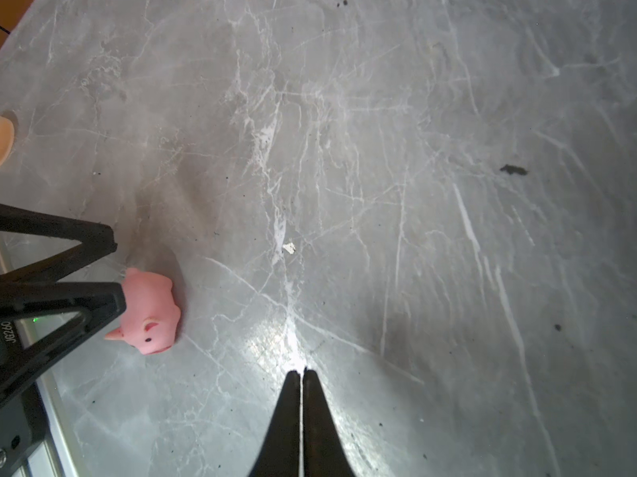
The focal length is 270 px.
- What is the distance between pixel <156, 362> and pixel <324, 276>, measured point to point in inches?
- About 4.9 in.
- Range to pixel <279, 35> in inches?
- I'd say 6.9 in.
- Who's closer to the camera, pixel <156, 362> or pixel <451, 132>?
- The nearer one is pixel <451, 132>.
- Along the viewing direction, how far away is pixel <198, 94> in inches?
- Around 7.4 in.
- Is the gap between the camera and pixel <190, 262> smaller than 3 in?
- nope
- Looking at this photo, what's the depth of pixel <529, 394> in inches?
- Around 4.8 in.
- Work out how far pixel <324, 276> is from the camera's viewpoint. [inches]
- Roughly 5.9 in from the viewpoint.
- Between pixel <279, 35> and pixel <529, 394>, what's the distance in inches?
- Somewhere around 9.0 in.
